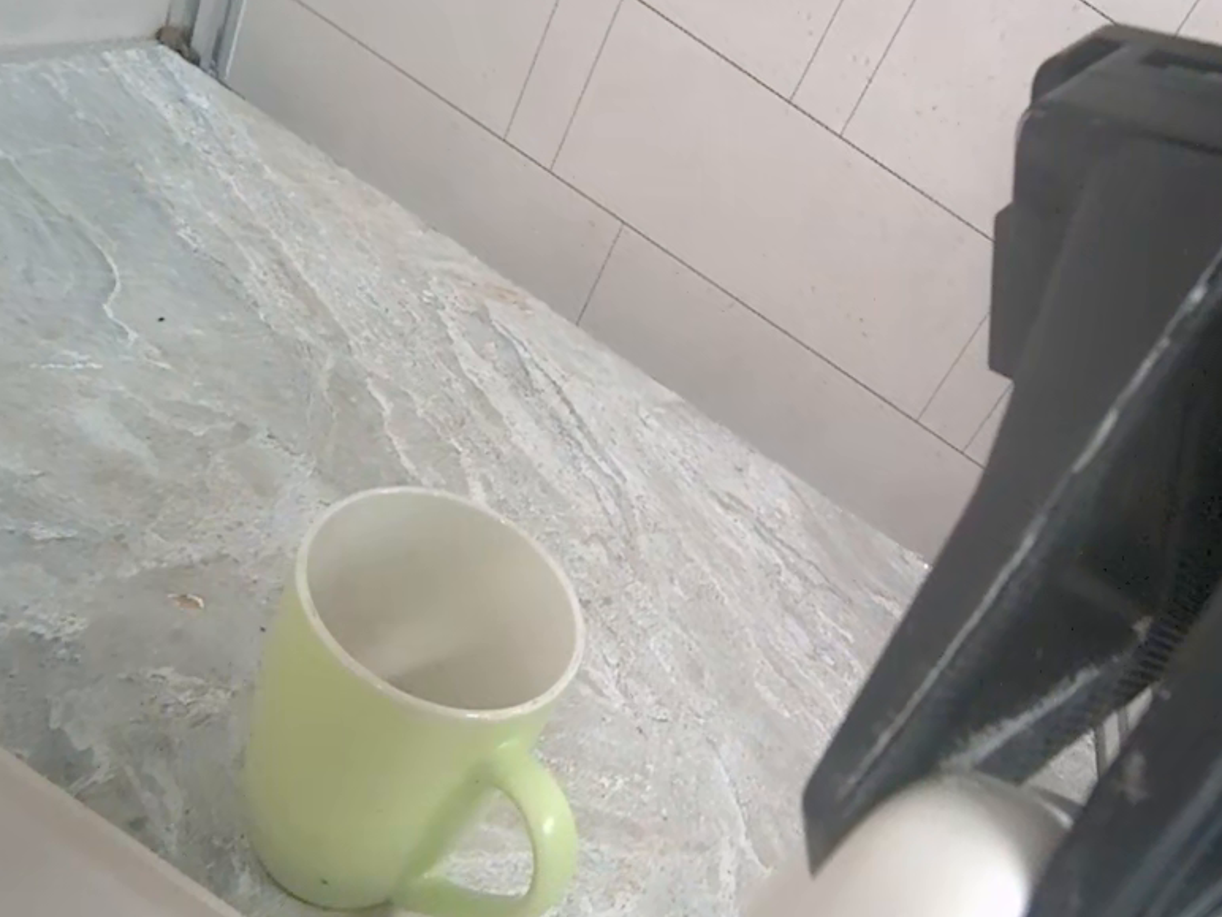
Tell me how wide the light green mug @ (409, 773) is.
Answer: 7.8 centimetres.
